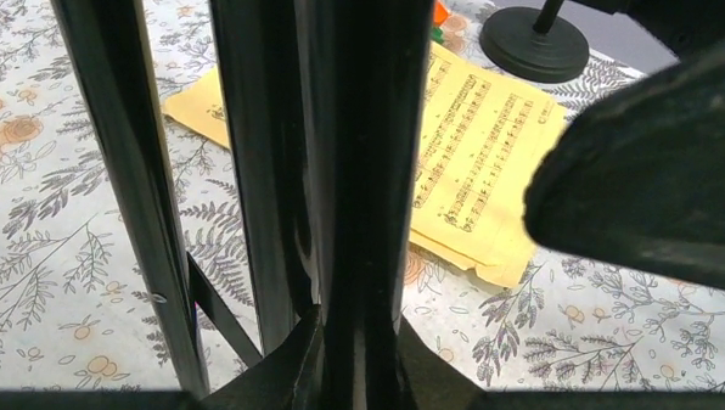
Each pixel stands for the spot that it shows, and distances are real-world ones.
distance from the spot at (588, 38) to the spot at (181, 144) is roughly 451 millimetres
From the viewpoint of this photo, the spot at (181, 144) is 412 millimetres away.
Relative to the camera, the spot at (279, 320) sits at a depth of 137 millimetres.
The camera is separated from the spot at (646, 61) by 576 millimetres.
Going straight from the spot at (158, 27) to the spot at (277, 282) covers 457 millimetres.
